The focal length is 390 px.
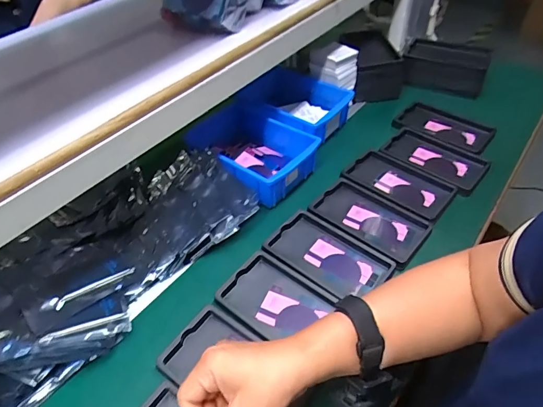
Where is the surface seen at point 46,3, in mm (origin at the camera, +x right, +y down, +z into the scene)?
(-493, -437, 853)

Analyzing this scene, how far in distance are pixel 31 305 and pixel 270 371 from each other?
1.016 feet

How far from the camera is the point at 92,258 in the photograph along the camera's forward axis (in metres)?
0.524

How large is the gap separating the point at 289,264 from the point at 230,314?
0.101 metres

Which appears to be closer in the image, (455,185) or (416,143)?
(455,185)

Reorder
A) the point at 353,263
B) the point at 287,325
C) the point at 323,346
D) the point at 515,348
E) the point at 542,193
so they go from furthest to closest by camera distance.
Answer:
the point at 542,193
the point at 353,263
the point at 287,325
the point at 323,346
the point at 515,348

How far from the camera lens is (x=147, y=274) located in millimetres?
516

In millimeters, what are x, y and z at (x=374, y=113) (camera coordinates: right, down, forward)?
(202, -178, 784)

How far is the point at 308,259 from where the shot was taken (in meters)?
0.545

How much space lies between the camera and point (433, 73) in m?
0.811

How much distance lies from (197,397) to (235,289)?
0.187 metres

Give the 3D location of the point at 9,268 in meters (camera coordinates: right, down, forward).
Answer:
(-0.334, 0.083, 0.494)

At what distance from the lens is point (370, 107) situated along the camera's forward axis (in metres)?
0.803

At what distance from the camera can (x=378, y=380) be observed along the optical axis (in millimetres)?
357

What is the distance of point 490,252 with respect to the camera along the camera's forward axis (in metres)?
0.395

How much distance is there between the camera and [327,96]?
76.2 centimetres

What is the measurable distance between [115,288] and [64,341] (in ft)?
0.272

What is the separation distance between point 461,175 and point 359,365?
42.8 cm

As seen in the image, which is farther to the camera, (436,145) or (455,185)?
(436,145)

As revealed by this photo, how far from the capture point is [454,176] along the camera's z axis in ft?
2.140

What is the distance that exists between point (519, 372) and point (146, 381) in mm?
364

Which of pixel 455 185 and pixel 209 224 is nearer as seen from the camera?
pixel 209 224

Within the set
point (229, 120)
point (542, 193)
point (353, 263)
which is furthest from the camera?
point (542, 193)
